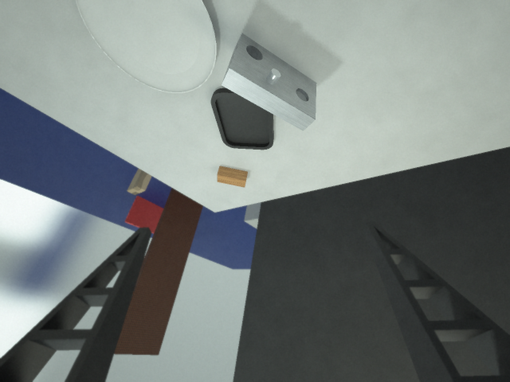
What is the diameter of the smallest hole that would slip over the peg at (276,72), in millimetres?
12 mm
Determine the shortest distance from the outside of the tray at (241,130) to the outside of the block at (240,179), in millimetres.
78 mm
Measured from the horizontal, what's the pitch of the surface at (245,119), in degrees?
0°
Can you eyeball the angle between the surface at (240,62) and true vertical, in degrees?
0°
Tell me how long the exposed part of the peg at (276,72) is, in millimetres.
10 mm
